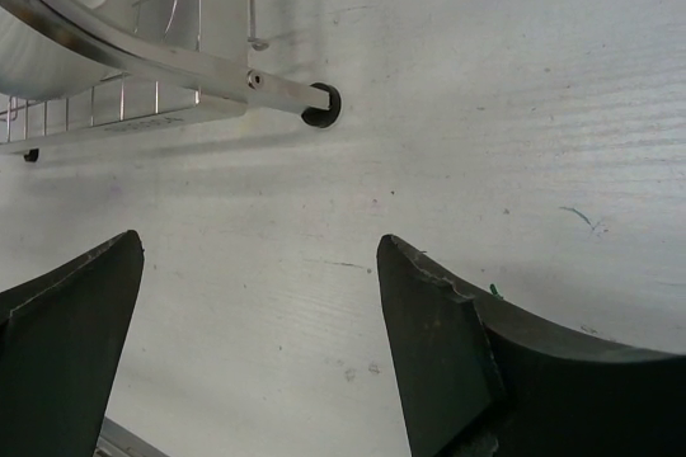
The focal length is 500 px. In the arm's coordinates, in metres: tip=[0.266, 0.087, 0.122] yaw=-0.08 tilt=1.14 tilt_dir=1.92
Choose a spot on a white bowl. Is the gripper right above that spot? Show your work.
White bowl: at (9, 56)
Going straight down, the gripper lands at: (425, 241)
Error right in the image ≈ -0.170 m
Error up in the image ≈ 0.095 m
Image right, in the arm's axes = (cos(yaw), sin(yaw)) = (cos(-0.08), sin(-0.08)) = (0.997, -0.080)
Image up, in the arm's axes = (-sin(yaw), cos(yaw)) = (0.080, 0.997)
Move = error right × image right + error up × image up = -0.170 × (0.997, -0.080) + 0.095 × (0.080, 0.997) = (-0.162, 0.108) m
Target = tip + move = (0.266, 0.087) + (-0.162, 0.108) = (0.104, 0.195) m
Distance to move = √((-0.162)² + 0.108²) = 0.195 m
Lined up (within 0.02 m)? 0.195 ≥ 0.02, so no
